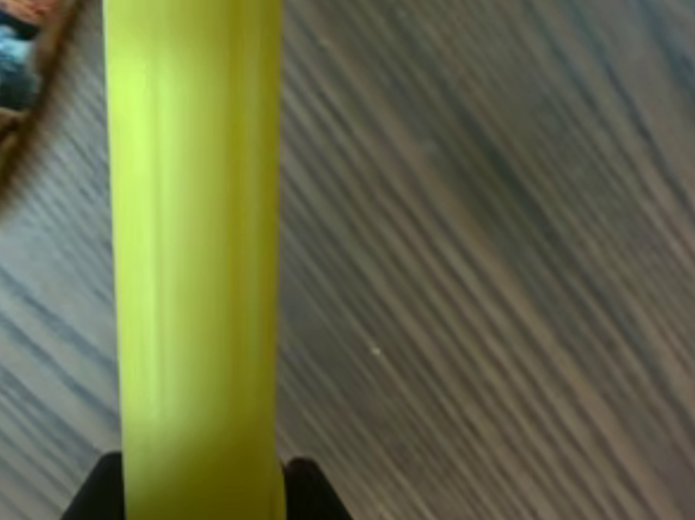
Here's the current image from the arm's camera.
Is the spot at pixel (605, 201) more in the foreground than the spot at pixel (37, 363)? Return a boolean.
true

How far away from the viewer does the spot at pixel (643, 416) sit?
about 17.2 cm

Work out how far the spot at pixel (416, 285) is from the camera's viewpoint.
about 16.5 cm

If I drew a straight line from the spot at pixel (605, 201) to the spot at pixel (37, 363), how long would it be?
about 13.1 cm

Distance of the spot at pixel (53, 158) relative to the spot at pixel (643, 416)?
about 13.5 cm

